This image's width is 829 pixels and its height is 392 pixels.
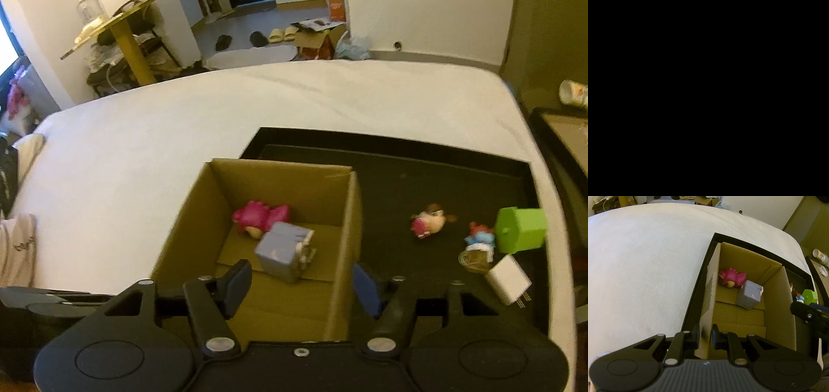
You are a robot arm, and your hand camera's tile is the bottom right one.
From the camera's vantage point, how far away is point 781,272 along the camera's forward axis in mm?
212

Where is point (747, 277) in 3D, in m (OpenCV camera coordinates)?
(0.089, -0.039, 0.263)

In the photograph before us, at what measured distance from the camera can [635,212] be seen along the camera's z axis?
1.263 ft

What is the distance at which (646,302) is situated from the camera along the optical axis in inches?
9.22

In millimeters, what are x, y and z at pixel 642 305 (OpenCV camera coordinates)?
(-144, 24, 230)

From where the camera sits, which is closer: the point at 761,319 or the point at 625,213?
the point at 761,319

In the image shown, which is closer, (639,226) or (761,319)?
(761,319)

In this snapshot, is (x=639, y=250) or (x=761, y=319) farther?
(x=639, y=250)

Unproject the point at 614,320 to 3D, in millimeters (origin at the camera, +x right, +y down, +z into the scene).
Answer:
(-212, 58, 202)

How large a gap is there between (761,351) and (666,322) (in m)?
0.20

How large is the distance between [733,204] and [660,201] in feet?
3.36

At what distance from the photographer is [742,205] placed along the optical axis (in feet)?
3.65

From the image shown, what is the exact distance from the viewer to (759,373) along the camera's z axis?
0.05m

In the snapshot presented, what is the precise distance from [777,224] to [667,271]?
5.515ft

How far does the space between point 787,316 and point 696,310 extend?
0.18 meters

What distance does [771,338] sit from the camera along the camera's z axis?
20.3 centimetres

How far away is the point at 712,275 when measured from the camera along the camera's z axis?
7.26 inches

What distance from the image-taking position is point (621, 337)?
19.0cm

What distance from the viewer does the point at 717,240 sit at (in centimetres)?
34.8

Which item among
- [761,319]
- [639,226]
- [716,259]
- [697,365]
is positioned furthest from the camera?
[639,226]

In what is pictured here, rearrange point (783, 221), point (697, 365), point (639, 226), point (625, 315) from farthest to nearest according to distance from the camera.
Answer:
point (783, 221), point (639, 226), point (625, 315), point (697, 365)

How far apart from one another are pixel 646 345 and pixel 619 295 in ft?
0.74

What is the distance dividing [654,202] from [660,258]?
1.66 meters
